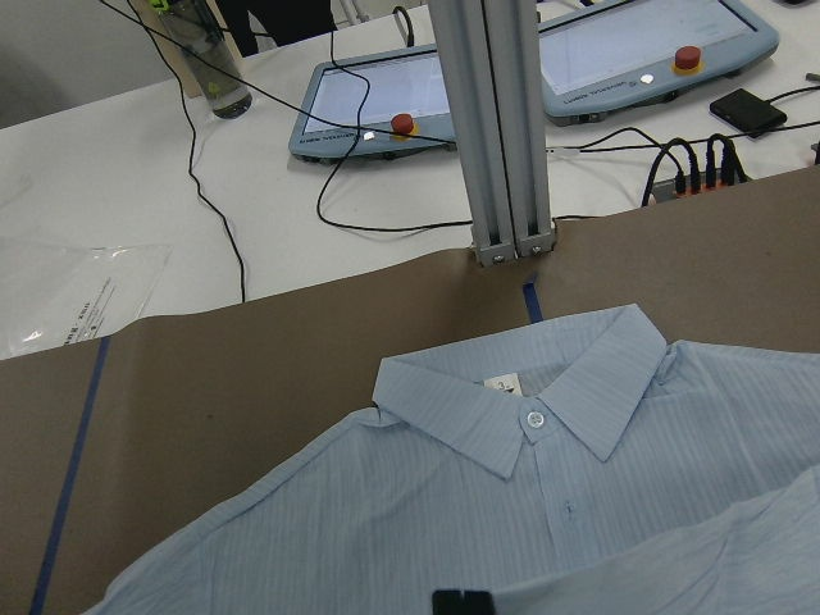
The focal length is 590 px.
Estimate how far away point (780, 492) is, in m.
0.358
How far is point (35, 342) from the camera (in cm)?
74.2
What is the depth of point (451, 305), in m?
0.501
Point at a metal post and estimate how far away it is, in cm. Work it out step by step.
Pixel: (500, 128)
Edges: (455, 133), (542, 117)
Size in pixels = sqrt((542 - 455)^2 + (133 - 117)^2) = 88 px
Physical size ≈ 6.0 cm
Distance = focal length * physical size / size in pixels = 590 * 6.0 / 88 = 40.2 cm
